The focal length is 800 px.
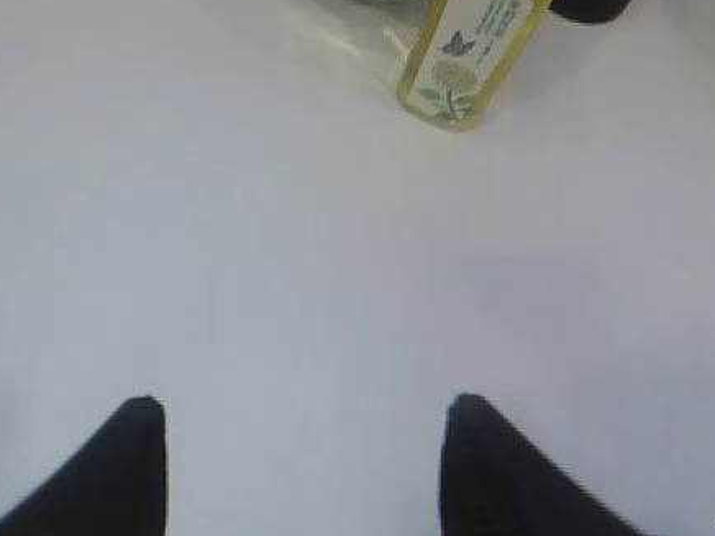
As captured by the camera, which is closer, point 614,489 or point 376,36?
point 614,489

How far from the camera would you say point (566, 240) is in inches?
20.06

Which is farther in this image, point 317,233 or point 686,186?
point 686,186

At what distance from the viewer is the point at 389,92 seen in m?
0.532

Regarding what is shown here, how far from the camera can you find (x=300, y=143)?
50.0cm

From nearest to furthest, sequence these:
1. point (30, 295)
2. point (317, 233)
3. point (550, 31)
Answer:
1. point (30, 295)
2. point (317, 233)
3. point (550, 31)

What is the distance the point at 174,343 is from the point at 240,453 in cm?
6.8

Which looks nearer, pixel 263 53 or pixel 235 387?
pixel 235 387

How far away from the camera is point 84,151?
1.526 ft

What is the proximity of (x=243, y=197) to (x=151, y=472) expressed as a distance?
378 millimetres

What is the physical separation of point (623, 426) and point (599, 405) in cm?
1.7

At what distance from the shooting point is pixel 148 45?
50.7 centimetres

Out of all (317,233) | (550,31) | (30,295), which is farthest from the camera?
(550,31)

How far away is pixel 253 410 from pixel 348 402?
0.168 feet

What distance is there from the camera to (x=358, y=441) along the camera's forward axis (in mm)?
427

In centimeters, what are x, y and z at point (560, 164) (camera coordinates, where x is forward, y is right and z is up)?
(53.4, 13.0, 6.7)

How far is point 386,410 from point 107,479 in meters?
0.354

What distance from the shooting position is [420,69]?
49.4cm

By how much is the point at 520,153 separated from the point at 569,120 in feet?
0.159

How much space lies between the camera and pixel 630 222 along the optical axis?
52.5 cm

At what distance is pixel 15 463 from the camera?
386mm

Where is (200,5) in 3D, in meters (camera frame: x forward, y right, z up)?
(0.530, -0.105, 0.176)

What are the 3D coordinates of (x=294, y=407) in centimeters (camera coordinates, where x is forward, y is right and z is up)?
(42.7, -3.3, -7.4)
